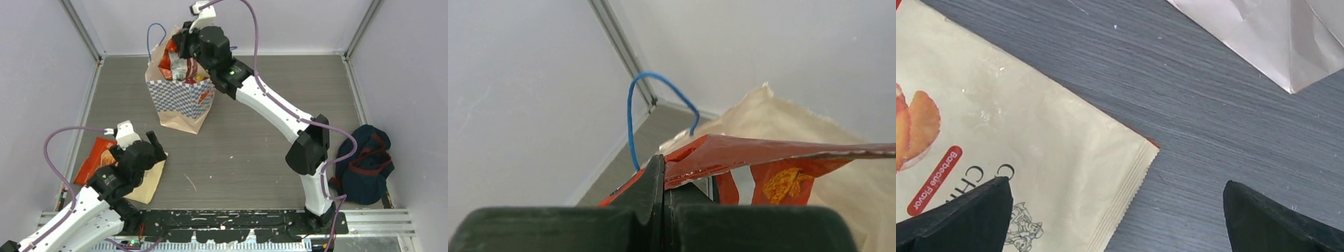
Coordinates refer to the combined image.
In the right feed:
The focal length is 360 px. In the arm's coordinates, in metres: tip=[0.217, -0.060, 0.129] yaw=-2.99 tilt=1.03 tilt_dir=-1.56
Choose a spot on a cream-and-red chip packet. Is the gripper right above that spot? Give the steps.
Cream-and-red chip packet: pixel (992, 126)
Spot straight below the gripper: (1083, 189)
Gap right in the image ≈ -0.062 m
Gap up in the image ≈ 0.042 m
Image right, in the arm's axes = (cos(yaw), sin(yaw)) = (cos(-2.99), sin(-2.99)) = (-0.989, -0.151)
Image up, in the arm's axes = (-sin(yaw), cos(yaw)) = (0.151, -0.989)
Move = gap right * image right + gap up * image up = -0.062 * (-0.989, -0.151) + 0.042 * (0.151, -0.989) = (0.068, -0.032) m
Target = tip + move = (0.217, -0.060) + (0.068, -0.032) = (0.285, -0.092) m
Length of the move = sqrt(0.068^2 + (-0.032)^2) = 0.075 m
Lined up (within 0.02 m)? 0.075 >= 0.02, so no
